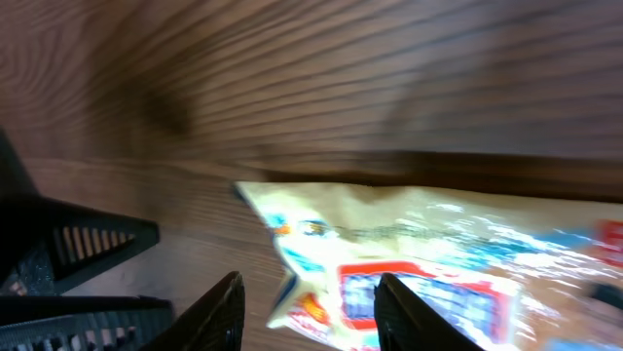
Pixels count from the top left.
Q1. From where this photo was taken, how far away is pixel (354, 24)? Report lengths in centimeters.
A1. It's 15.4 cm away.

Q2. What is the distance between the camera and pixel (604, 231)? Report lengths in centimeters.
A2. Maybe 13.0 cm.

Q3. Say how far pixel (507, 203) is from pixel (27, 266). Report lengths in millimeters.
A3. That's roughly 257 mm.

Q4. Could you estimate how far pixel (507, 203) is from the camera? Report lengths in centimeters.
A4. I'd estimate 14.4 cm.

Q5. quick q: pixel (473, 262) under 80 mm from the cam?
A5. no

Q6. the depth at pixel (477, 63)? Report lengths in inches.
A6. 5.4 in or so.

